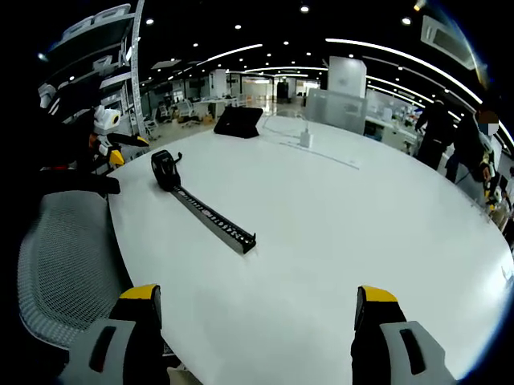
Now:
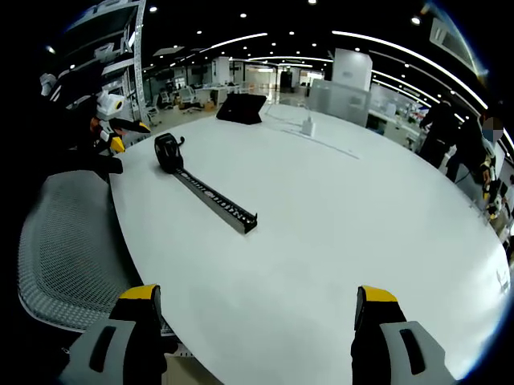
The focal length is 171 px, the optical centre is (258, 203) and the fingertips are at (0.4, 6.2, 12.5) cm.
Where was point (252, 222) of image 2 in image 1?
[250, 242]
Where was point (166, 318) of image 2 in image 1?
[166, 339]
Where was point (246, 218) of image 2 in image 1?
[244, 238]
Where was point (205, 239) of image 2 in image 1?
[203, 260]
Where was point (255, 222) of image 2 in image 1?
[254, 242]
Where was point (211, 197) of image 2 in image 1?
[208, 216]
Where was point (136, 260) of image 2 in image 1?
[134, 280]
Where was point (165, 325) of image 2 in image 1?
[166, 346]
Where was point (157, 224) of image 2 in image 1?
[155, 244]
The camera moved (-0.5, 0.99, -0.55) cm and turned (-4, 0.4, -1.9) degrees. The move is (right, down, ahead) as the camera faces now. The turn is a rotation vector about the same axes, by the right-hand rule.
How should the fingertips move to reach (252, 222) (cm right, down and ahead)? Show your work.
In image 1: (250, 242)
Lens distortion: small
With the camera's turn undone = (250, 242) rotated by (4, -0.4, 1.9) degrees = (248, 229)
Disparity in y = 229 - 222 = 7 px, too small to triangulate
Estimated depth ≈ 23.9 cm
Right of the camera = (x - centre x) × depth / focal length = (252 - 258) × 23.9 / 171 = -0.8 cm
Down from the camera = (y - centre y) × depth / focal length = (222 - 203) × 23.9 / 171 = 2.7 cm
From the fingertips = (right, down, depth) - fingertips = (-0.8, 2.7, 23.9) - (0.4, 6.2, 12.5) = (-1.2, -3.5, 11.4) cm
If I closed now, would that point be between the fingertips? no
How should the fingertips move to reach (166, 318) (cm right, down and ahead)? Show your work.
In image 1: (166, 339)
Lens distortion: too large to triangulate
Estimated depth ≈ 13.7 cm
Right of the camera ≈ -10.3 cm
Down from the camera ≈ 12.8 cm
From the fingertips = (right, down, depth) - fingertips = (-10.3, 12.8, 13.7) - (0.4, 6.2, 12.5) = (-10.7, 6.6, 1.2) cm
If I closed now, would that point be between the fingertips? no
